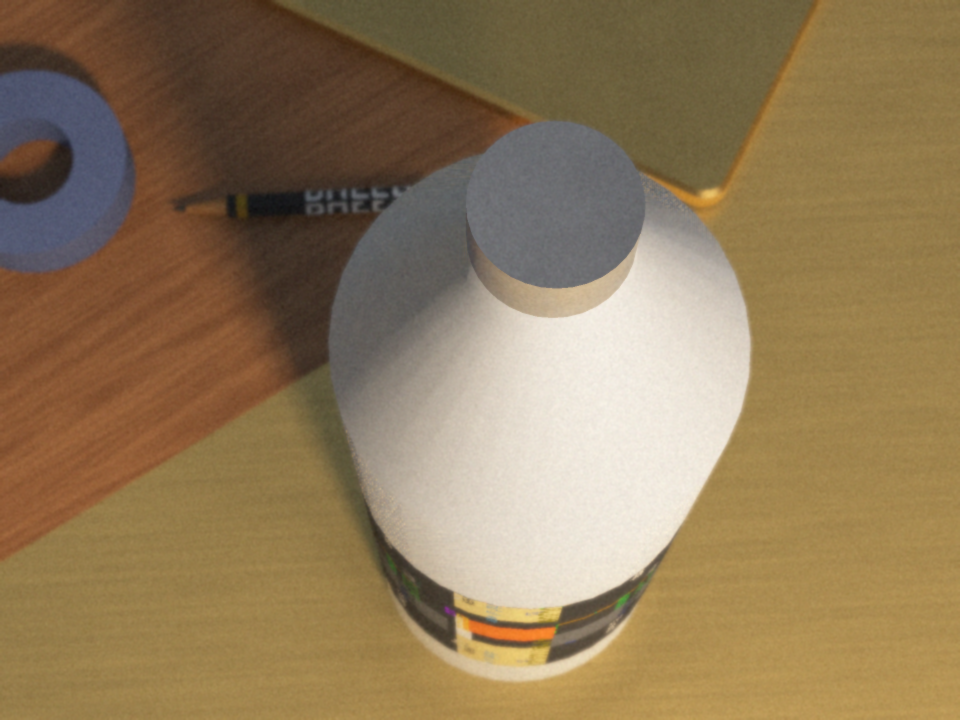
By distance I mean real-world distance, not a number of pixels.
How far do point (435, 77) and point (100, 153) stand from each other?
119 millimetres

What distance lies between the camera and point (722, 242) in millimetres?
632

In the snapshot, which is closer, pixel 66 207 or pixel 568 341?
pixel 568 341

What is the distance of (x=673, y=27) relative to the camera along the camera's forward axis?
0.64 metres

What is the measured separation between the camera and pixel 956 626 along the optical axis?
59.5 cm

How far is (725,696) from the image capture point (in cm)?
58.8

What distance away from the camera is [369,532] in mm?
603

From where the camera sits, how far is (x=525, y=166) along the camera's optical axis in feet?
1.00

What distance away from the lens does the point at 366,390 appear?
14.30 inches

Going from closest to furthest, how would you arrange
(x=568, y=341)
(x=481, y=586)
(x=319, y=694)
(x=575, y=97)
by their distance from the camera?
(x=568, y=341) → (x=481, y=586) → (x=319, y=694) → (x=575, y=97)

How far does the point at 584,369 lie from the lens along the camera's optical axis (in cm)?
33.0

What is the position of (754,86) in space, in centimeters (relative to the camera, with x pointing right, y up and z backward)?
(9.6, 9.6, -63.6)

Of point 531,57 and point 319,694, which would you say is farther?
point 531,57

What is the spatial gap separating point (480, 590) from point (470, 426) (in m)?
0.09

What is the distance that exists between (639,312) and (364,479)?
0.10 meters

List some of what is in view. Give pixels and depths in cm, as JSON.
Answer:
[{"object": "bottle", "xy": [534, 393], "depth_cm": 33.3}]

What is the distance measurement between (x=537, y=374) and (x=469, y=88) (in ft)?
1.06

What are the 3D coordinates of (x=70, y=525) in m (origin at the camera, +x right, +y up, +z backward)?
(-0.136, -0.055, -0.603)
